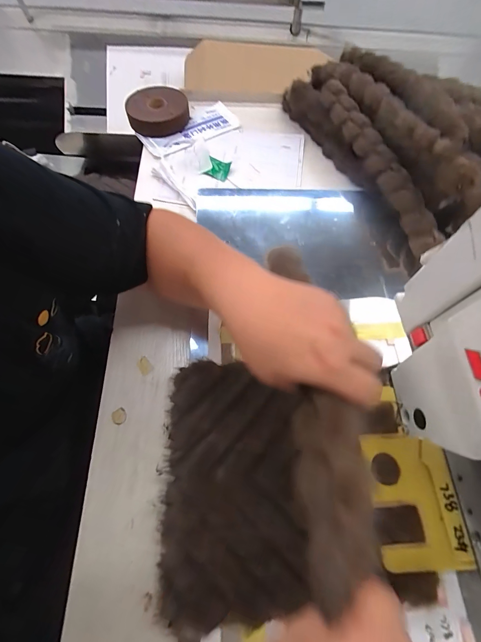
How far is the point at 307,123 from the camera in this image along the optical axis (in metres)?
0.623

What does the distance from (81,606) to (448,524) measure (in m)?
0.379

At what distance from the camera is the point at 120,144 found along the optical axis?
812 millimetres

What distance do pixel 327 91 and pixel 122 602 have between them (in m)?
0.811

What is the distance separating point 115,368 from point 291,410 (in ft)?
0.780

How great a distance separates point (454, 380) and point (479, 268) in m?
0.081

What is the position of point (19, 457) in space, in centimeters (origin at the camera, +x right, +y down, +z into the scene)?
(-20.2, 12.4, 26.6)

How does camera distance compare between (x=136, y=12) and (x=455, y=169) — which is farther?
(x=136, y=12)

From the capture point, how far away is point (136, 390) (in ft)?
1.274

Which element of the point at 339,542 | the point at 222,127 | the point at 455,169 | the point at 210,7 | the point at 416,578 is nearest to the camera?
the point at 339,542

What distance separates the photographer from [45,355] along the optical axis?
0.922ft

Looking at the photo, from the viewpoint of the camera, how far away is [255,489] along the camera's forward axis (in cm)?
30.9

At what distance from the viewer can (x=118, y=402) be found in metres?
0.379

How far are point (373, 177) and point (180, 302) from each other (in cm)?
40.9

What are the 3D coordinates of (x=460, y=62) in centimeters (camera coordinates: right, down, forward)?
(68.8, -80.8, 91.2)

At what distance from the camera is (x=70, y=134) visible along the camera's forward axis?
0.817 m

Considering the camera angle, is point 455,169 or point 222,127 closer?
point 455,169

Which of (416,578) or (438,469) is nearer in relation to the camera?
(416,578)

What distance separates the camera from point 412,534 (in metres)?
0.303

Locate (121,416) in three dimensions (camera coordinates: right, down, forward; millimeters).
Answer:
(-152, 122, 372)

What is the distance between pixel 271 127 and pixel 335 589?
76.1 cm

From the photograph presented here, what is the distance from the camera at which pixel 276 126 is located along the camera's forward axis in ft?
2.119

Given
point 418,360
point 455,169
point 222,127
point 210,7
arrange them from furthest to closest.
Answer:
1. point 210,7
2. point 222,127
3. point 455,169
4. point 418,360
